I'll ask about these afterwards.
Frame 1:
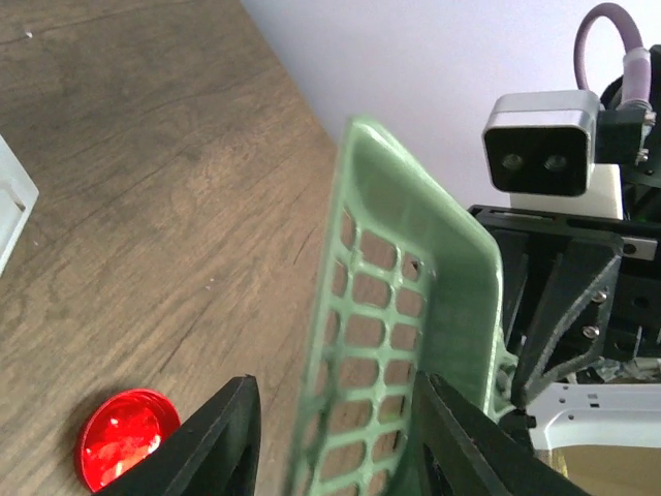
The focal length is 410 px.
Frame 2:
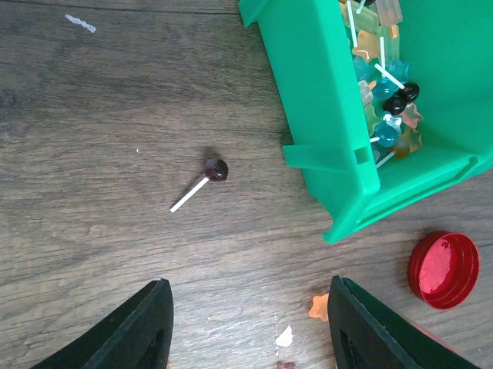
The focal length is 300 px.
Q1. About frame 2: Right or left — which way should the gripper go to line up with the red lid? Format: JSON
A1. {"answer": "right"}

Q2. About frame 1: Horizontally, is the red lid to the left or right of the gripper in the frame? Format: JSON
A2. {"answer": "left"}

